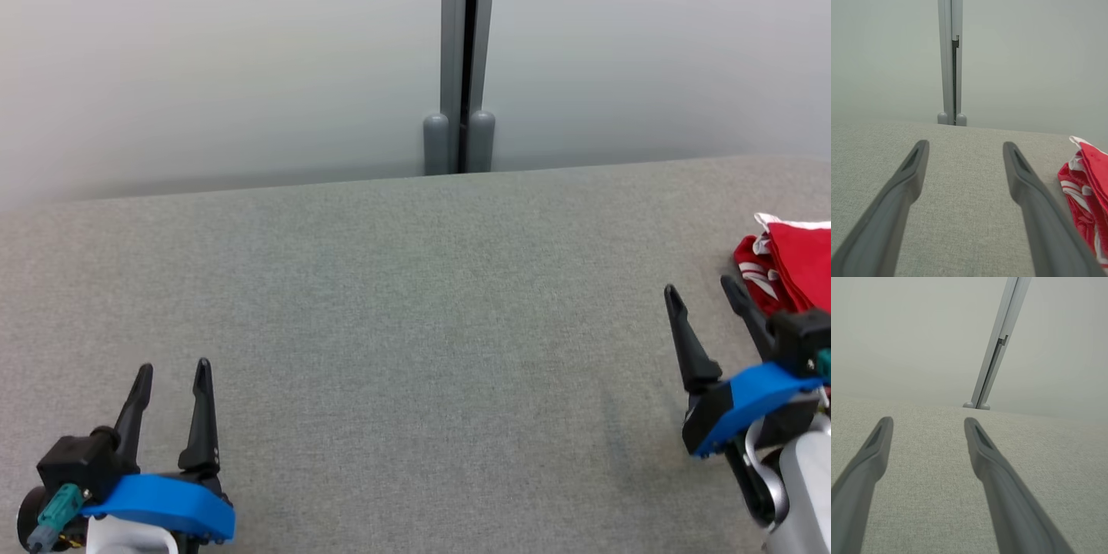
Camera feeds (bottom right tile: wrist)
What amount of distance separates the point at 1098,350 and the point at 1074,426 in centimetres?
43.1

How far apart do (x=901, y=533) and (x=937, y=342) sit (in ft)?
1.857

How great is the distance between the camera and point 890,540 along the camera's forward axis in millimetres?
163

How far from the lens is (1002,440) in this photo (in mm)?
350

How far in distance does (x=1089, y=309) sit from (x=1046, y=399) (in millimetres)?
340

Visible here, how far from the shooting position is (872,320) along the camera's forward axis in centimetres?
52.7

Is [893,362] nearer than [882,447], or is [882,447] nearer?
[882,447]

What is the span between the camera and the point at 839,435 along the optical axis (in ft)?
0.831

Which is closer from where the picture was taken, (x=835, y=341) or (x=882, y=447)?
(x=882, y=447)

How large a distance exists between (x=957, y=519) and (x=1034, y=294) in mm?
665

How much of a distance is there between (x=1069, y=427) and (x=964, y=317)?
0.431 m

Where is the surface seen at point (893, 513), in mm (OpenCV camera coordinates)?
(-77, 102, 184)

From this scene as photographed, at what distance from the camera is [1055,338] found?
0.697 m

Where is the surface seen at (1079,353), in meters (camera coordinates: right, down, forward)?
(0.395, -0.229, 0.746)

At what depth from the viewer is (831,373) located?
577 mm

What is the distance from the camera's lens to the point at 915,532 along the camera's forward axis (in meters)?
0.176

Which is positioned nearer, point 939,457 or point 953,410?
point 939,457

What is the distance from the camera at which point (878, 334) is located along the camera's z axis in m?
0.552

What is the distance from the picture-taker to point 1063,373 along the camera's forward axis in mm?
780

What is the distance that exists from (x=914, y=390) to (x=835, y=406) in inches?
14.68

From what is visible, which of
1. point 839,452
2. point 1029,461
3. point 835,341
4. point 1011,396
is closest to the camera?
point 839,452

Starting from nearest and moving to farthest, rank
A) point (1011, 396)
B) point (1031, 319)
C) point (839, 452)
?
point (839, 452) → point (1031, 319) → point (1011, 396)

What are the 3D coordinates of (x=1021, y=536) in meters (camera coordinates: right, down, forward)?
(0.015, 0.034, 0.057)
